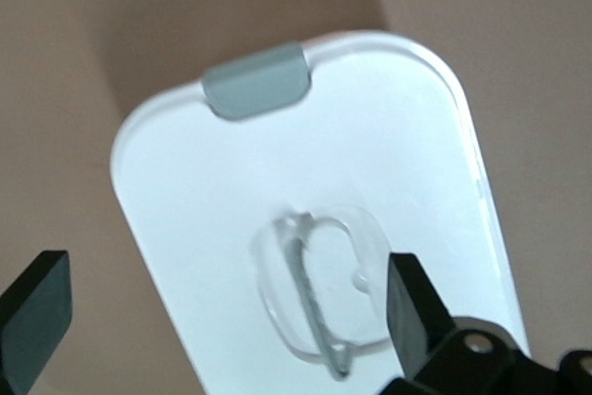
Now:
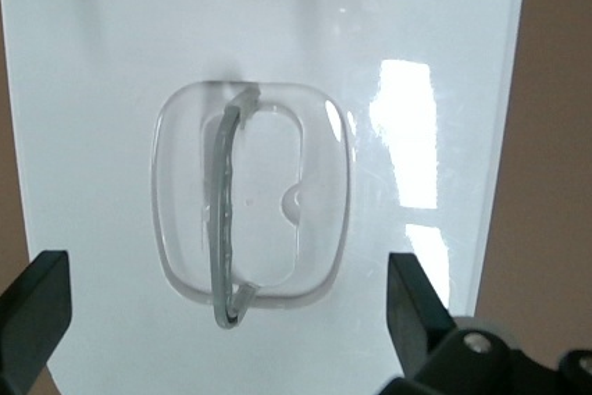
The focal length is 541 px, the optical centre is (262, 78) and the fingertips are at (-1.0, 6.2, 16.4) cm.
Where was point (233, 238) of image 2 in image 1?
[325, 314]
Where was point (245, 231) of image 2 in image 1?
[333, 307]
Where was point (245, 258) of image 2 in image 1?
[340, 325]
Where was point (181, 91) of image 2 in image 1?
[258, 231]
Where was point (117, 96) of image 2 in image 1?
[217, 247]
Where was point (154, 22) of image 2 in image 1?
[226, 196]
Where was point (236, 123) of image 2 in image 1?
[302, 241]
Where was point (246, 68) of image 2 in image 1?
[296, 205]
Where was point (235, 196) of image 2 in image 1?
[318, 287]
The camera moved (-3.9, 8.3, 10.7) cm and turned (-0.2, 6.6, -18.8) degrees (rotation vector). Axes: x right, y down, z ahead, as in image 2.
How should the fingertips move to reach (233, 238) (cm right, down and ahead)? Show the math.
In image 1: (325, 314)
Lens distortion: small
Without the rotation = (325, 314) rotated by (0.2, -6.6, 18.8) degrees = (185, 310)
Parallax in y = 310 − 238 = 72 px
Pixels from centre = 310 − 78 = 232 px
Depth = (focal length × move down − pixels from centre × move ahead) ÷ parallax = (541 × 8.3 − 232 × 10.7) ÷ 72 = (4490.3 − 2482.4) ÷ 72 = 2007.9 ÷ 72 = 27.9 cm
Right of the camera = (x − centre x) × depth ÷ focal length = (233 − 262) × 27.9 ÷ 541 = -1.5 cm
Down from the camera = (y − centre y) × depth ÷ focal length = (238 − 78) × 27.9 ÷ 541 = 8.3 cm
From the fingertips = (right, down, depth) − fingertips = (-1.5, 8.3, 27.9) − (-1.0, 6.2, 16.4) = (-0.5, 2.1, 11.5) cm
If I closed now, would that point be between the fingertips? no
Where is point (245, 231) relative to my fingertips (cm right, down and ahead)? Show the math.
In image 1: (333, 307)
Lens distortion: small
Without the rotation = (333, 307) rotated by (0.2, -6.6, 18.8) degrees = (194, 305)
Parallax in y = 305 − 231 = 74 px
Pixels from centre = 305 − 78 = 227 px
Depth = (focal length × move down − pixels from centre × move ahead) ÷ parallax = (541 × 8.3 − 227 × 10.7) ÷ 74 = (4490.3 − 2428.9) ÷ 74 = 2061.4 ÷ 74 = 27.9 cm
Right of the camera = (x − centre x) × depth ÷ focal length = (245 − 262) × 27.9 ÷ 541 = -0.9 cm
Down from the camera = (y − centre y) × depth ÷ focal length = (231 − 78) × 27.9 ÷ 541 = 7.9 cm
From the fingertips = (right, down, depth) − fingertips = (-0.9, 7.9, 27.9) − (-1.0, 6.2, 16.4) = (0.1, 1.7, 11.5) cm
If I closed now, would that point be between the fingertips? no
